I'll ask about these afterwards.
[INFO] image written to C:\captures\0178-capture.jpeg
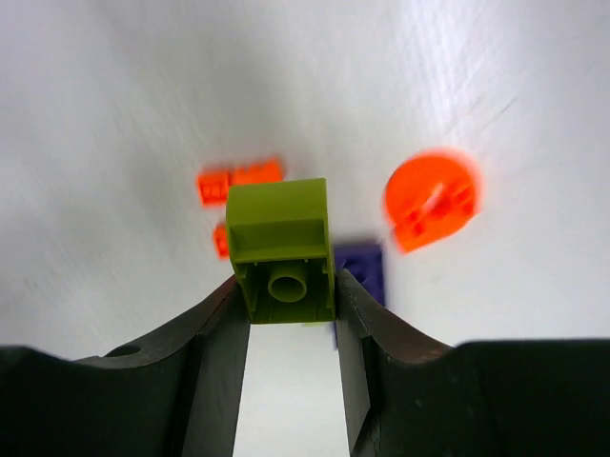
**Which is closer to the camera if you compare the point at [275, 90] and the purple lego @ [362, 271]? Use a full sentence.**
Of the point at [275, 90] and the purple lego @ [362, 271], the shallower in depth is the point at [275, 90].

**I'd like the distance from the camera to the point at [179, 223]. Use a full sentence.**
Along the camera's viewing axis, the point at [179, 223] is 20.9 cm out.

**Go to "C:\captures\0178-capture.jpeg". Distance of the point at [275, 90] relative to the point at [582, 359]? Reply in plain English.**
Straight-line distance, the point at [582, 359] to the point at [275, 90]: 16.9 cm.

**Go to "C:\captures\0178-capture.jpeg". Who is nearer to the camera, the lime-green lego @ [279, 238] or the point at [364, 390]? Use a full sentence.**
From the camera's viewpoint, the closer of the lime-green lego @ [279, 238] and the point at [364, 390] is the point at [364, 390].

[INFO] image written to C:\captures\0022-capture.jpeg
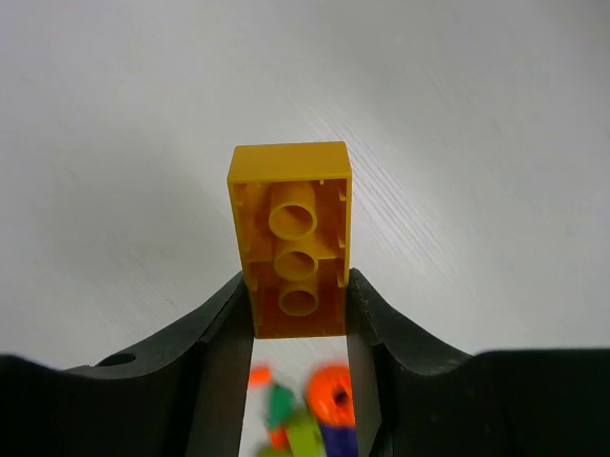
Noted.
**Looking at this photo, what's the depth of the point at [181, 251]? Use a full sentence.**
The camera sees the point at [181, 251] at a depth of 32.0 cm.

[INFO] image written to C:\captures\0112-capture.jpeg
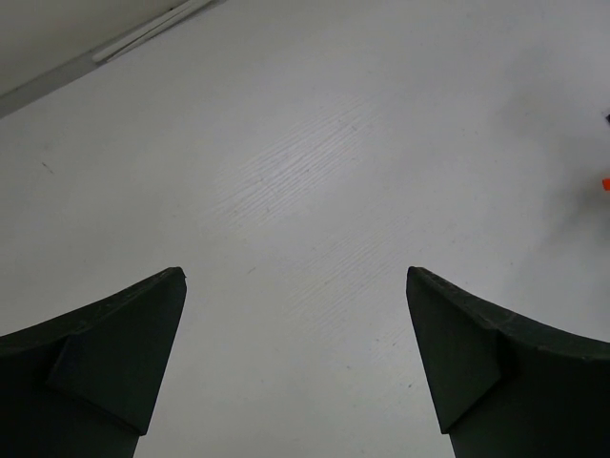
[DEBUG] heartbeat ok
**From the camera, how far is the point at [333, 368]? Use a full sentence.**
From the lens, the point at [333, 368] is about 39.7 cm away.

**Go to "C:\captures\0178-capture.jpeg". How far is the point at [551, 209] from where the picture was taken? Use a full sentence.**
Measured from the camera, the point at [551, 209] is 19.5 cm away.

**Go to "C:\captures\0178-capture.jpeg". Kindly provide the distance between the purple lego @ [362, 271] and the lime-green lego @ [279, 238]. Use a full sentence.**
The estimated distance from the lime-green lego @ [279, 238] to the purple lego @ [362, 271] is 9.9 cm.

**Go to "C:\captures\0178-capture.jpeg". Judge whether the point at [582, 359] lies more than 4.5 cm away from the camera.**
nope

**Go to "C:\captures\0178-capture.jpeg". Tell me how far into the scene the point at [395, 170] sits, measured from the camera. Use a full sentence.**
The distance between the lens and the point at [395, 170] is 19.1 cm.

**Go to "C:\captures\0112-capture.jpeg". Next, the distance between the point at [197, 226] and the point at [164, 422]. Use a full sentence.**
A straight line from the point at [197, 226] to the point at [164, 422] would be 19.4 cm long.

